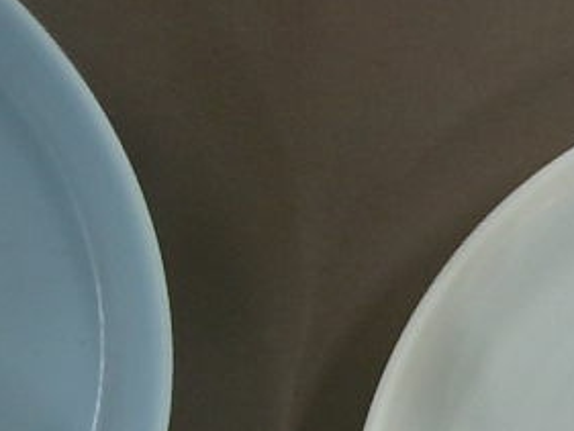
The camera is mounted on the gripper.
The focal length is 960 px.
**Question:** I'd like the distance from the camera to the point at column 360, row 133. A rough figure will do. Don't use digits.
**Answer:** Eight inches.

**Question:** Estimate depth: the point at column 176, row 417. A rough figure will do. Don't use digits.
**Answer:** Eight inches.

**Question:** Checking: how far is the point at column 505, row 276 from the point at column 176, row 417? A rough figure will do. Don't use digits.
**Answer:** Three inches.

